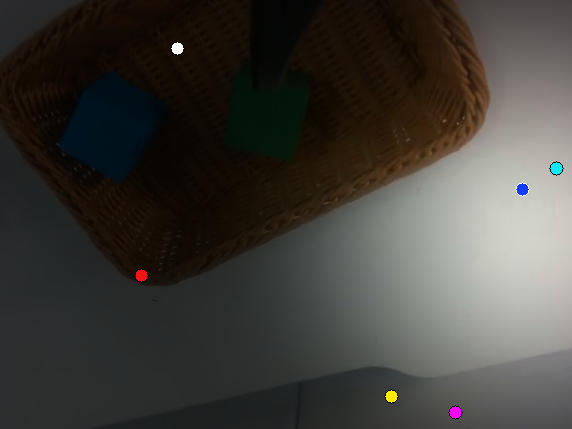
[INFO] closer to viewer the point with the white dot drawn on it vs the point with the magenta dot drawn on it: The point with the white dot drawn on it
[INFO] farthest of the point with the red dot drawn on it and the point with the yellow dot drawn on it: The point with the yellow dot drawn on it
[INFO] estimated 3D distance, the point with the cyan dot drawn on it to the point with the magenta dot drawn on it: 22 centimeters
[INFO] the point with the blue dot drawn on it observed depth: 43 centimeters
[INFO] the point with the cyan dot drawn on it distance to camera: 42 centimeters
